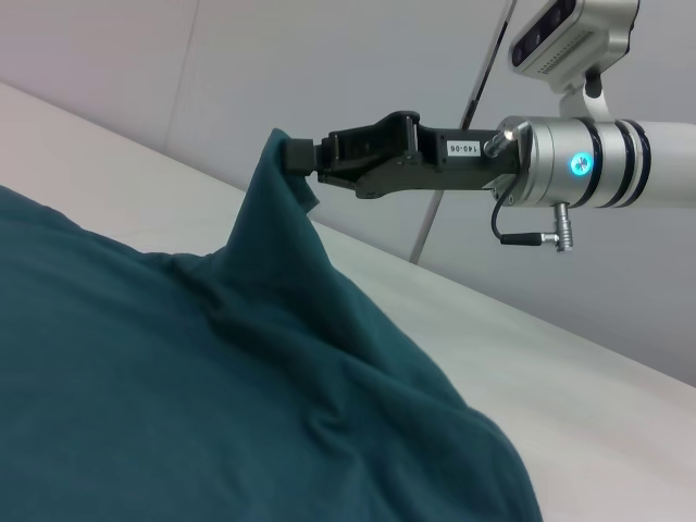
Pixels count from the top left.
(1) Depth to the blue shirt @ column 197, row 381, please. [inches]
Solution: 15.0 in
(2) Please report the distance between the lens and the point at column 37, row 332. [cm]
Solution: 38.4 cm
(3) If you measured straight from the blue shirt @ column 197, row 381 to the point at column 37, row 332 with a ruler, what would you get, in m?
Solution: 0.096 m
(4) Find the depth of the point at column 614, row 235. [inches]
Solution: 27.7 in
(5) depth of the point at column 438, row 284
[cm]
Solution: 75.0 cm
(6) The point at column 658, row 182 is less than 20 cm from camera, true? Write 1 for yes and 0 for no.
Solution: 0
